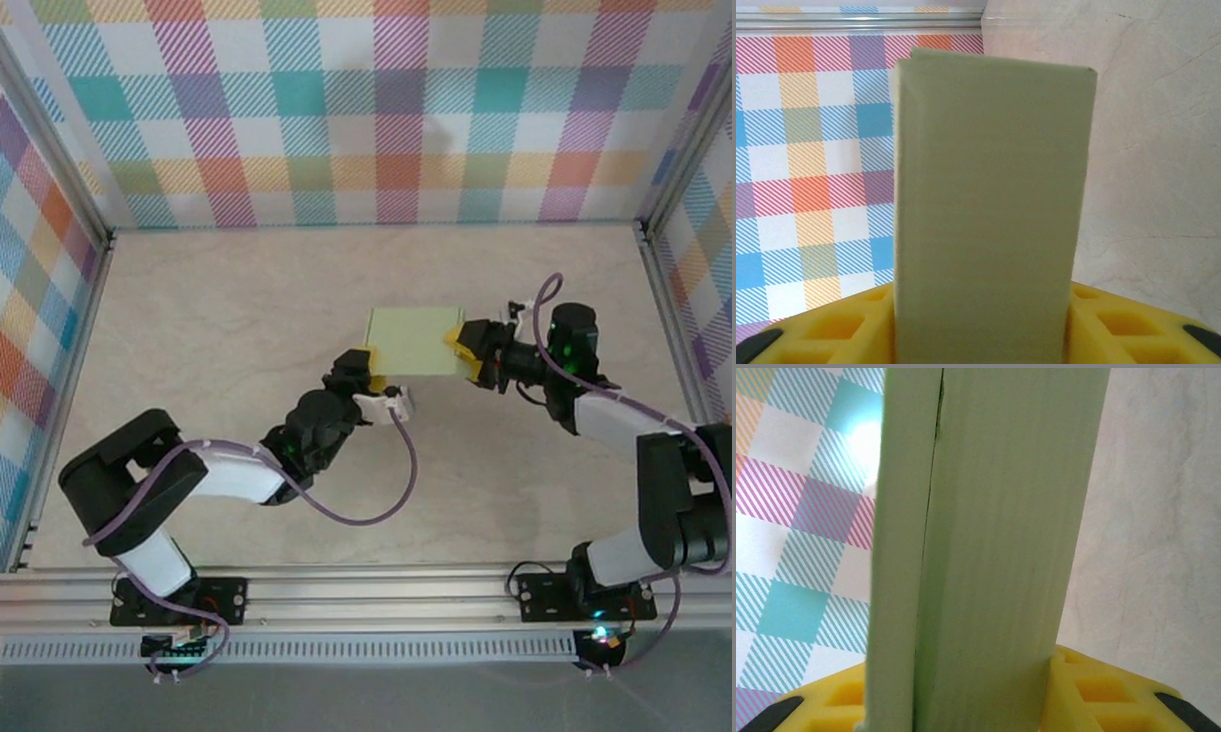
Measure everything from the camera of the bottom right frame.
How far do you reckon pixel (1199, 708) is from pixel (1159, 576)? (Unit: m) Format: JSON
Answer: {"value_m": 0.085}
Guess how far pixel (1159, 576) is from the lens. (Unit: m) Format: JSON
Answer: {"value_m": 0.213}
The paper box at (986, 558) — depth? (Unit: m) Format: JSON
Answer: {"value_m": 0.061}
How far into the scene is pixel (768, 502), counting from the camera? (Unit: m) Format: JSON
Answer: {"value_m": 0.469}
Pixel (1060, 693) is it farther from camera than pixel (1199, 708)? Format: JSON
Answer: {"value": false}
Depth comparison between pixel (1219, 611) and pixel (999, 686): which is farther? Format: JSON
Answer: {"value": "pixel (1219, 611)"}
